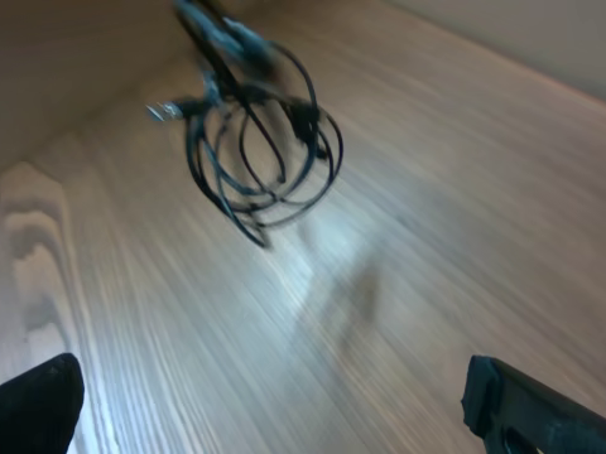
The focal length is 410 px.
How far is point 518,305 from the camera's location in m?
0.352

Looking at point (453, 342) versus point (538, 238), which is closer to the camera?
point (453, 342)

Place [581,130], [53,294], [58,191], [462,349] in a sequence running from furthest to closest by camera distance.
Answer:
[58,191] → [53,294] → [581,130] → [462,349]

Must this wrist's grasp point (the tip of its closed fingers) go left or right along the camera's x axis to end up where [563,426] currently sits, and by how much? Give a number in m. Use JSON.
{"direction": "right", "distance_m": 0.048}

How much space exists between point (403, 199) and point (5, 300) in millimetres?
498

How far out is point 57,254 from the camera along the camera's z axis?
51.3 centimetres

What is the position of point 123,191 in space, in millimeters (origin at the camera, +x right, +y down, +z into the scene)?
(-246, -49, 544)

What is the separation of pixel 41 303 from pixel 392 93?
19.79 inches

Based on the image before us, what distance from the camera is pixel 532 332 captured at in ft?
1.112

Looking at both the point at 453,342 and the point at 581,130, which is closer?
the point at 453,342

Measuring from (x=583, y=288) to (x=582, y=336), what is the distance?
4.1cm

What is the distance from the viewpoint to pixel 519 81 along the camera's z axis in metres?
0.479

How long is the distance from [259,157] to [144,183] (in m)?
0.164

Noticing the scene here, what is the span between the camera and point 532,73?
480 millimetres

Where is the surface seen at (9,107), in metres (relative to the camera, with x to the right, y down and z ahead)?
(-0.439, -0.179, 0.583)

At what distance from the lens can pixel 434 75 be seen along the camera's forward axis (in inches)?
20.33

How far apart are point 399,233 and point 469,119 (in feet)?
0.544

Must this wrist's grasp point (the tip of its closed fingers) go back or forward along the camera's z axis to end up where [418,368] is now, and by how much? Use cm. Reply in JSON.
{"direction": "forward", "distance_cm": 24.9}

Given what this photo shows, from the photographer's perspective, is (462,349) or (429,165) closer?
(462,349)

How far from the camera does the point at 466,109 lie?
476mm

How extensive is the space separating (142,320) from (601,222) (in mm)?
451

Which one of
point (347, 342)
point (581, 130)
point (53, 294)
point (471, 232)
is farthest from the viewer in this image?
point (53, 294)

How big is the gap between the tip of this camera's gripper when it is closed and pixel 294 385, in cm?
28.4

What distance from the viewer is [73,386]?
8.9cm

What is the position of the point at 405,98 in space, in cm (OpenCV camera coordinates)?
(12.5, -15.7, 50.7)

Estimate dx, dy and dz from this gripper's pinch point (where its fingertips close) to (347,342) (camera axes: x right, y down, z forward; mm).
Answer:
(45, 69, 274)

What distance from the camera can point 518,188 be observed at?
40.9 centimetres
